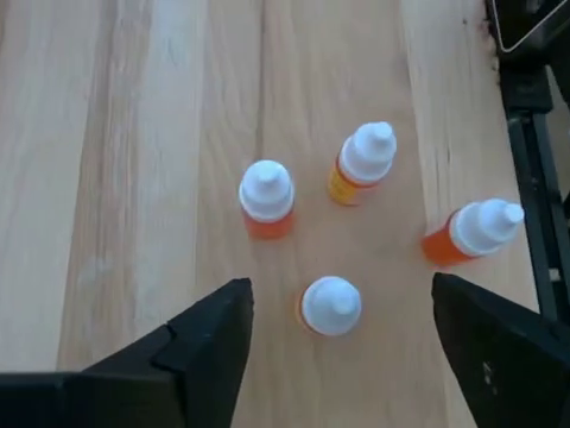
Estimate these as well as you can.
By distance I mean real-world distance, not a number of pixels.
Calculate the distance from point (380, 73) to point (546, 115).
around 8.1 cm
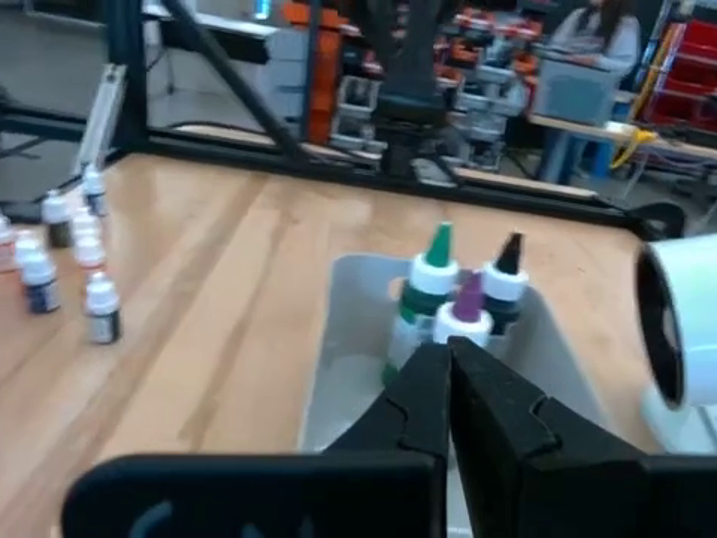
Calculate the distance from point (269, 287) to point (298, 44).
around 228.0 cm
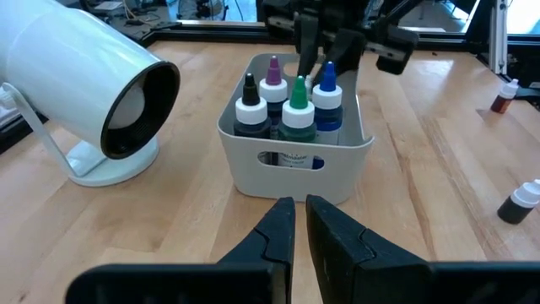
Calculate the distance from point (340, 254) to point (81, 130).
around 23.2 cm
